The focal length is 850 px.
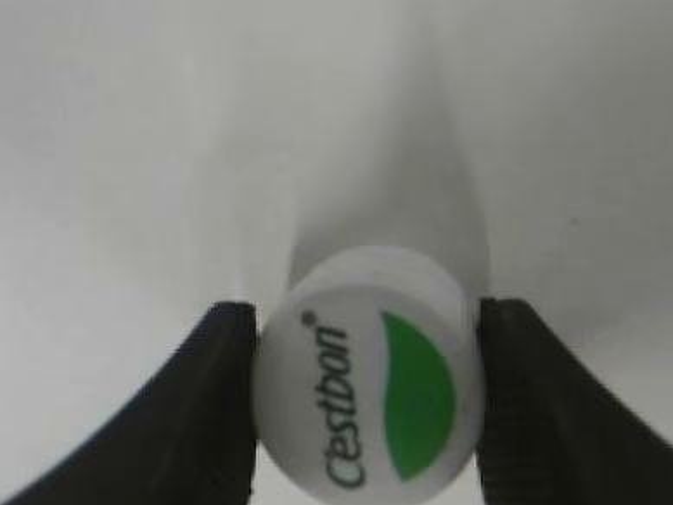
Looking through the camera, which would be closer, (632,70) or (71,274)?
(632,70)

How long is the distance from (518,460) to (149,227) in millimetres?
63

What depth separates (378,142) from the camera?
4.60 inches

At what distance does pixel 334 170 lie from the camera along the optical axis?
0.119 metres

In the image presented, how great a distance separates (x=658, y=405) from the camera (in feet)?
0.405

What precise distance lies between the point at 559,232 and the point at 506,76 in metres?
0.023

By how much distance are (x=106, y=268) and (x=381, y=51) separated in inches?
2.14

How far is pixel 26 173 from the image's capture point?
5.09 inches

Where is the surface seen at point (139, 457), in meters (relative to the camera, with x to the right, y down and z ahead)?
(-0.018, 0.019, 0.082)

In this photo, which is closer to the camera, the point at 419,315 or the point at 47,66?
the point at 419,315

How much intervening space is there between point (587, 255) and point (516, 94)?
0.082ft

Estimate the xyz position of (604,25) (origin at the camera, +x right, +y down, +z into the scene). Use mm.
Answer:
(35, -29, 107)

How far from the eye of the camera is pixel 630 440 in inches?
3.27

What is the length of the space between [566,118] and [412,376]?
4.1 cm

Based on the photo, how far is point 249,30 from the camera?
0.114 m

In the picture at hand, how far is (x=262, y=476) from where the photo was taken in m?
0.140

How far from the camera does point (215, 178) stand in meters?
0.122

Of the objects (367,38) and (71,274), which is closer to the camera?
(367,38)

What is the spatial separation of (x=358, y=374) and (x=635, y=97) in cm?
5.1

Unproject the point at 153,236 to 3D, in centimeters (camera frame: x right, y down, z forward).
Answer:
(-2.7, -0.3, 12.8)

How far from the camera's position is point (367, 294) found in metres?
0.101
